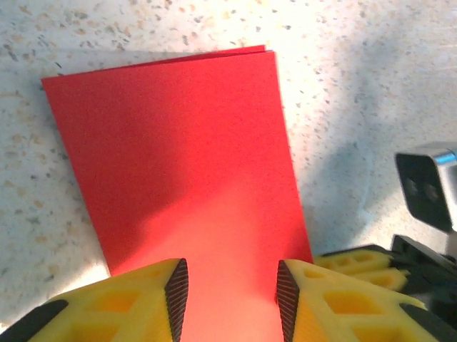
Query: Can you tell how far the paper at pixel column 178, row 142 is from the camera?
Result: 0.106 m
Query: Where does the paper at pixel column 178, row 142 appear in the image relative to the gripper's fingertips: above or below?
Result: above
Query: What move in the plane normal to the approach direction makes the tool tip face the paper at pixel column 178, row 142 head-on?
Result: left: 0.021 m, up: 0.034 m
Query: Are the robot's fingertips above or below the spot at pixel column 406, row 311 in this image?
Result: above
